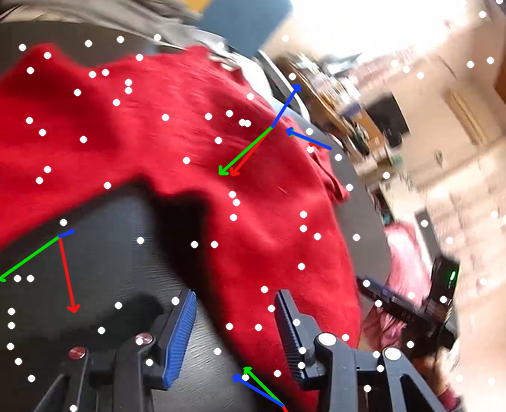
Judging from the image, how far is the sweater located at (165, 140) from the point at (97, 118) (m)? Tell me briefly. The distance is about 0.062 m.
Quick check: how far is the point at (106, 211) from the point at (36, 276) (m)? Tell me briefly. The distance is about 0.067 m.
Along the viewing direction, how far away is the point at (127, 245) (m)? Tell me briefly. Estimated at 0.136 m.
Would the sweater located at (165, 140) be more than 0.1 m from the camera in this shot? yes
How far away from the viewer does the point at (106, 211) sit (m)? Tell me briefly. Maybe 0.136 m.
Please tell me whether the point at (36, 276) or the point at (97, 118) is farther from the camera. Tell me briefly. The point at (97, 118), I'd say.
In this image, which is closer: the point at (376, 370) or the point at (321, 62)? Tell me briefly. Looks like the point at (376, 370).
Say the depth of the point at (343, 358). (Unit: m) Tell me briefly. Maybe 0.062 m.
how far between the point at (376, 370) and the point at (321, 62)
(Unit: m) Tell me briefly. ~1.600 m
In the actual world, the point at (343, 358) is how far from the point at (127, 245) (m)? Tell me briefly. Roughly 0.140 m.
